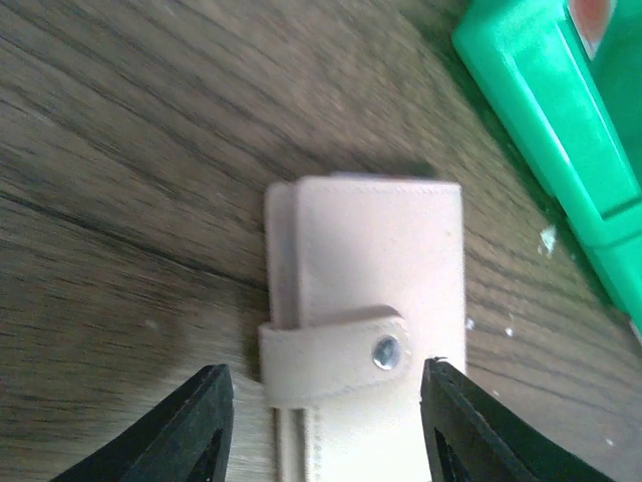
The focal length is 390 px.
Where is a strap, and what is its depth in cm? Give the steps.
Pixel: (315, 364)
Endpoints: (333, 323), (338, 394)
Apparent span = √((338 - 333)² + (394 - 323)²) = 71 px
True span ≈ 2.1 cm
Distance = focal length × true span / apparent span = 390 × 2.1 / 71 = 11.5 cm
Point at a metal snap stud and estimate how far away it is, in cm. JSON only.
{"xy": [386, 353], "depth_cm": 11.8}
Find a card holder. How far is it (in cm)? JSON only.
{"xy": [366, 251], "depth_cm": 11.9}
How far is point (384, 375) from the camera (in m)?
0.119
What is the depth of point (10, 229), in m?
0.085
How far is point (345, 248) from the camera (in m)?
0.115
